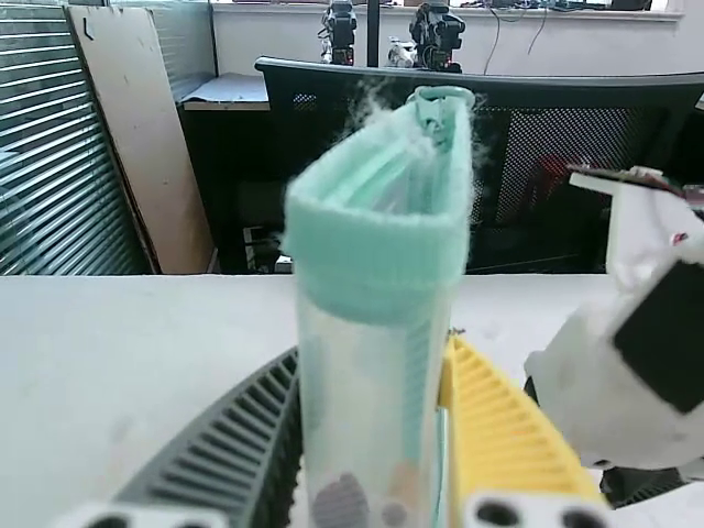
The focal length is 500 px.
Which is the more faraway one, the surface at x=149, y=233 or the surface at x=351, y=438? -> the surface at x=149, y=233
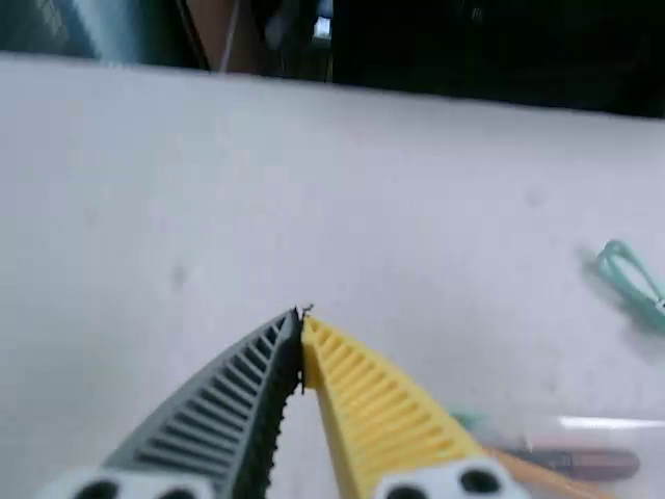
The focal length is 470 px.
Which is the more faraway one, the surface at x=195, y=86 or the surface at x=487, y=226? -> the surface at x=195, y=86
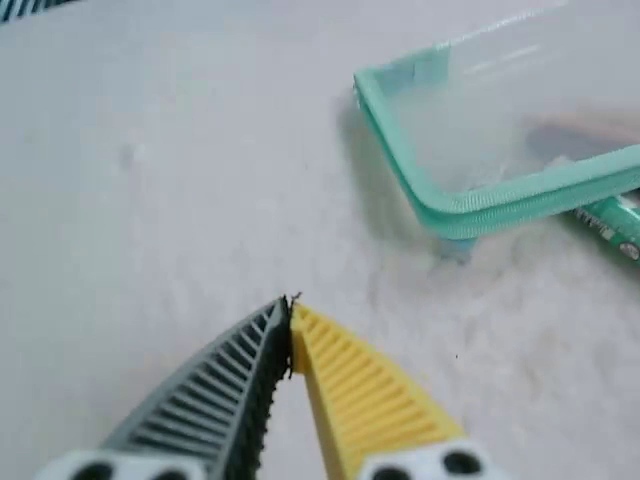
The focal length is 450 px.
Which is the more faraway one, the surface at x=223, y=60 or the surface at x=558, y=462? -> the surface at x=223, y=60
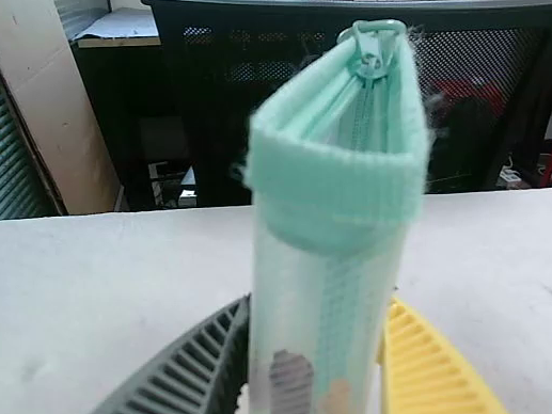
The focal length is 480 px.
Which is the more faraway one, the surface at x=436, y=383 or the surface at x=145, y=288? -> the surface at x=145, y=288
